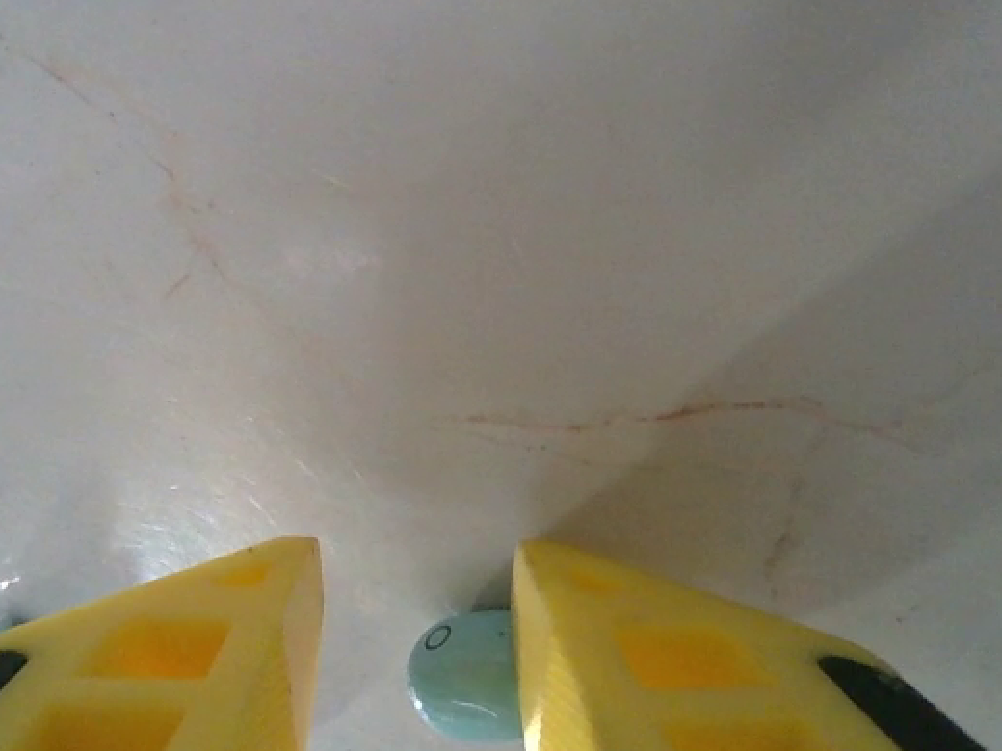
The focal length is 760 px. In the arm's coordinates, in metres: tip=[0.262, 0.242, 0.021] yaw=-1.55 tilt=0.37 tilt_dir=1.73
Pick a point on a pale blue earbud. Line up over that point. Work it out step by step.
Pale blue earbud: at (465, 682)
Where the gripper would land: (438, 529)
Error right in the picture ≈ 0.009 m
Error up in the picture ≈ -0.006 m
Picture right, in the arm's axes = (cos(yaw), sin(yaw)) = (cos(-1.55), sin(-1.55)) = (0.021, -1.000)
Picture up, in the arm's axes = (-sin(yaw), cos(yaw)) = (1.000, 0.021)
Move = error right × picture right + error up × picture up = 0.009 × (0.021, -1.000) + (-0.006) × (1.000, 0.021) = (-0.006, -0.009) m
New position = tip + move = (0.262, 0.242) + (-0.006, -0.009) = (0.256, 0.233) m
Distance to move = √((-0.006)² + (-0.009)²) = 0.011 m
Lined up already (within 0.02 m)? 0.011 < 0.02, so yes
